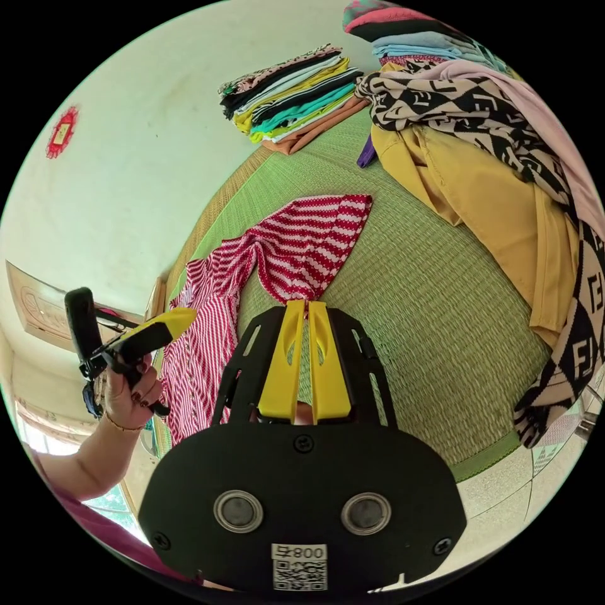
Prompt: Which sits in front relative to the camera, point <418, 311> or point <336, 182>?
A: point <336, 182> B: point <418, 311>
Response: B: point <418, 311>

Prompt: Which sits in front relative to the camera, point <373, 201> or point <229, 328>?
A: point <373, 201> B: point <229, 328>
Response: A: point <373, 201>

Prompt: Which sits in front relative to the camera, point <206, 346> or point <173, 290>?
A: point <173, 290> B: point <206, 346>
Response: B: point <206, 346>

